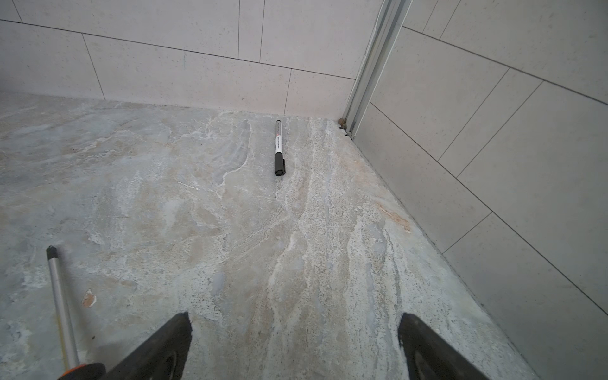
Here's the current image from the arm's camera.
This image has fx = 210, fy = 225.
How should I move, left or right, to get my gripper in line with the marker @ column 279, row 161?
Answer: Going by the photo, left.
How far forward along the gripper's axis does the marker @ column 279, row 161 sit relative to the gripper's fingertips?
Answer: About 23.4 centimeters along the axis.
